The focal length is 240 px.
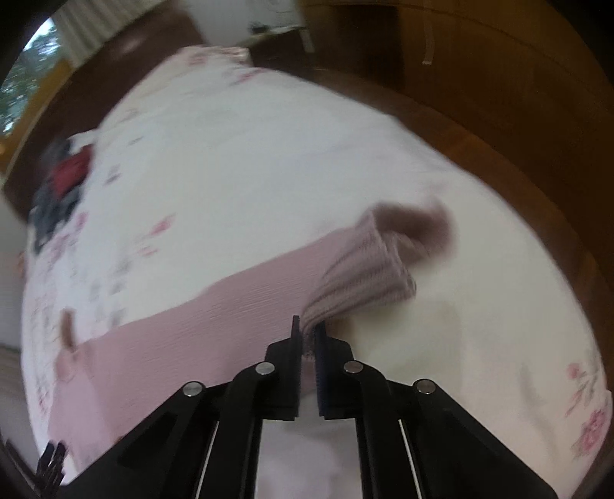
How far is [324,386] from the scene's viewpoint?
69mm

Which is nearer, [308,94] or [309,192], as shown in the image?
[309,192]

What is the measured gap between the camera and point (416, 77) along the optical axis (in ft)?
2.516

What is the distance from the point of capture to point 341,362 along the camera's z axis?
79 mm

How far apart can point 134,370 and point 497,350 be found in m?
0.329

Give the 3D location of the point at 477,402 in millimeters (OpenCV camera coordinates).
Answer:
(108, 89, 99)

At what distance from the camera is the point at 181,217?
0.252 metres

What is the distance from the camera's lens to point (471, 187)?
0.165m

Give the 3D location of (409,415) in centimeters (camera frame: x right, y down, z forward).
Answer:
(3.2, 4.8, 5.7)

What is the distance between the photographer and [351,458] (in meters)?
0.110

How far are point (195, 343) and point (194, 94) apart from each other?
2.145 ft

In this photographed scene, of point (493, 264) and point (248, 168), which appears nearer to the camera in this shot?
point (493, 264)

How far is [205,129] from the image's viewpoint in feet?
1.118

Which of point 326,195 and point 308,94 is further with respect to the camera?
point 308,94

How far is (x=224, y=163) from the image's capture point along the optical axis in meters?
0.268

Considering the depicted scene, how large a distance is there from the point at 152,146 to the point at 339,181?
0.469m

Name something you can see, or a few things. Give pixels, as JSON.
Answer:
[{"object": "wooden furniture", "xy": [517, 77]}, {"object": "sleeve cuff", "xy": [365, 280]}]

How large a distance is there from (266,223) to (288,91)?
0.281 meters
